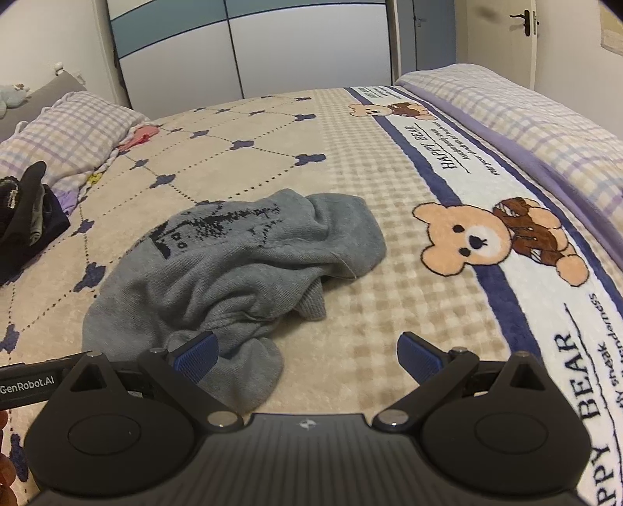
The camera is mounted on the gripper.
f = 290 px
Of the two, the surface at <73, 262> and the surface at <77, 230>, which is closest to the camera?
The surface at <73, 262>
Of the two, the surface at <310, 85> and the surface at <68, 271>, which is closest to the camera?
The surface at <68, 271>
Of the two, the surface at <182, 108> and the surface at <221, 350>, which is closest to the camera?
The surface at <221, 350>
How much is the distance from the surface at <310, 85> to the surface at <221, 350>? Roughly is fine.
1.61 metres
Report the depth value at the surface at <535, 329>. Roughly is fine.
0.20 metres
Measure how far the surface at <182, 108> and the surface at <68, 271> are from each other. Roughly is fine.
1.52 metres
